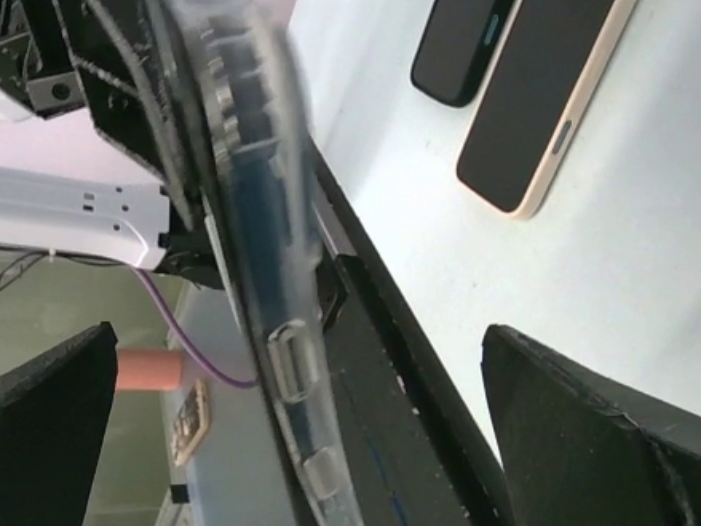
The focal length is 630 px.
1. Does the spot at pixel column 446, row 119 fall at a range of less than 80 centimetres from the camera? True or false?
true
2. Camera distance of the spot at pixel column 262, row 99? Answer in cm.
approximately 7.8 centimetres
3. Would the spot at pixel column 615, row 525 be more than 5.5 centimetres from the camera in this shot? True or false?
true
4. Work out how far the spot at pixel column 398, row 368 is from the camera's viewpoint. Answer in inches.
approximately 18.2 inches
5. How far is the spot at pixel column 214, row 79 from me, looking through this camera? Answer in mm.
approximately 76 millimetres
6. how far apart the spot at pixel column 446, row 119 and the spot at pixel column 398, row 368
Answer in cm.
approximately 18.2 centimetres
